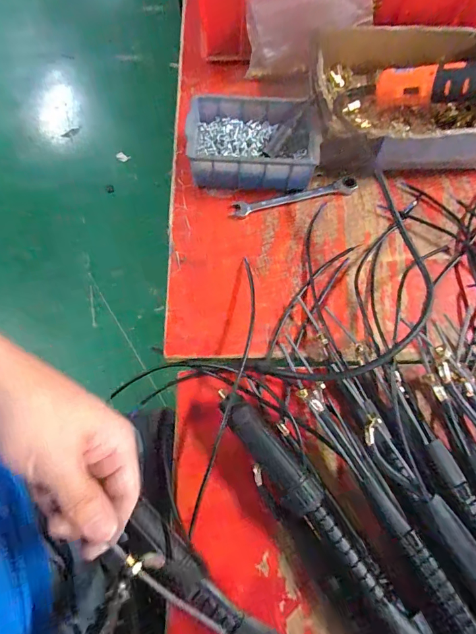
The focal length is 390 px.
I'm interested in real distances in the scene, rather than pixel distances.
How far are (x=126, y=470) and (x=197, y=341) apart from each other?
149mm

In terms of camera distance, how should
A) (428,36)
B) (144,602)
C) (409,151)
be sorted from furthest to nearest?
1. (428,36)
2. (409,151)
3. (144,602)

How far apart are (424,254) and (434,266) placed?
0.74 inches

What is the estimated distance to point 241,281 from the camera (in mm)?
416

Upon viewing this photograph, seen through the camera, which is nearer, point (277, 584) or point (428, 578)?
point (428, 578)

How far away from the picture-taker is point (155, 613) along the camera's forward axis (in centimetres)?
35.7

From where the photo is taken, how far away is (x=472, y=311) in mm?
400

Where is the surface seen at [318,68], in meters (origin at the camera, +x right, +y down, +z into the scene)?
(0.096, -0.295, 0.457)

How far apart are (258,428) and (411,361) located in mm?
169

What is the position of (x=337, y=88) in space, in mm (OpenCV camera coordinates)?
(129, -296, 499)

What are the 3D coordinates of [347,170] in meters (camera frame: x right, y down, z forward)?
(0.129, -0.173, 0.455)

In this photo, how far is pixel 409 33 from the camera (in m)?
0.488

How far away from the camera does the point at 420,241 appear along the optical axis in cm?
43.6

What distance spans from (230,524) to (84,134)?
1575 millimetres

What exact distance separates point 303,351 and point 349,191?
0.209m

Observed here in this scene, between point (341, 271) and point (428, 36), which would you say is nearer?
point (341, 271)

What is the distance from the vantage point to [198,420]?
36.8 centimetres

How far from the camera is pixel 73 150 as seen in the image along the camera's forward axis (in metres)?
1.523

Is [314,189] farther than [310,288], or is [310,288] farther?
[314,189]

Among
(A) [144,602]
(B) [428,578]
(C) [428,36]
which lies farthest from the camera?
(C) [428,36]

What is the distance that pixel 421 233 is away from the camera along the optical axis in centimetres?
43.9

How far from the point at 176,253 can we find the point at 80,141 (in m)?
1.357

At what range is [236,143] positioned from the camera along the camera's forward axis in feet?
1.491
